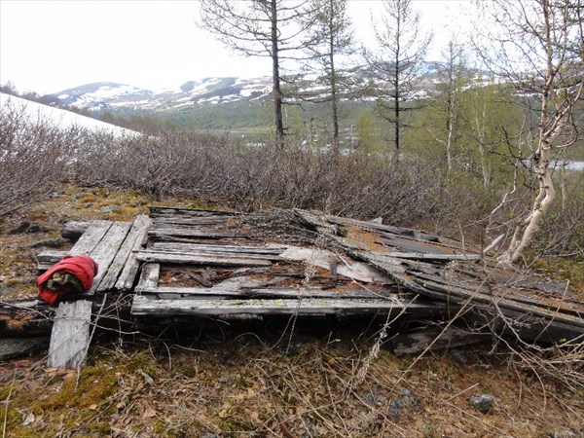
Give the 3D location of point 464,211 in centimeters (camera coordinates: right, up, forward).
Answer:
(392, 17, 841)

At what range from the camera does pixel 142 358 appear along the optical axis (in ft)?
8.96

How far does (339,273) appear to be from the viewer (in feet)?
12.3

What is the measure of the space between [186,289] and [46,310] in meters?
1.03

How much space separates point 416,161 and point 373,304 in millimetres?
9043

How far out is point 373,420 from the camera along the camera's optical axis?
2.53m

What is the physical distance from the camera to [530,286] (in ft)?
13.4

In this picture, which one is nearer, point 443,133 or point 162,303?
point 162,303

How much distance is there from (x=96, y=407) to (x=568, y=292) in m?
4.82

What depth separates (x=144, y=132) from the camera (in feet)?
45.9

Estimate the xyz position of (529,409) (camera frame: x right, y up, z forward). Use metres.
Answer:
(1.89, -1.51, 2.94)

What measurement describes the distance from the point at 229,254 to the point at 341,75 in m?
14.1

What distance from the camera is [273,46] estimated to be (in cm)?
1192

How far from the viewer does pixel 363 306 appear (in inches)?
121

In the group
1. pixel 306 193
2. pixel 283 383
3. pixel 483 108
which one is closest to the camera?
pixel 283 383

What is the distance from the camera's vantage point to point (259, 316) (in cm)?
290

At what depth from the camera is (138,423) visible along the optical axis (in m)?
2.20

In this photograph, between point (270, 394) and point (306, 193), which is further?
point (306, 193)

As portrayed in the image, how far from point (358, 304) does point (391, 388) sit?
0.68 meters

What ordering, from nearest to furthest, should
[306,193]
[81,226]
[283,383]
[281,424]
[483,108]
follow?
[281,424] → [283,383] → [81,226] → [306,193] → [483,108]

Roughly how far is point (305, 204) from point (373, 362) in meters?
4.87

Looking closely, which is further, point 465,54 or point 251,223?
point 465,54

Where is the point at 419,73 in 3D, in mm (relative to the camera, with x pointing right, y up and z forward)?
(5382, 6166, 15719)
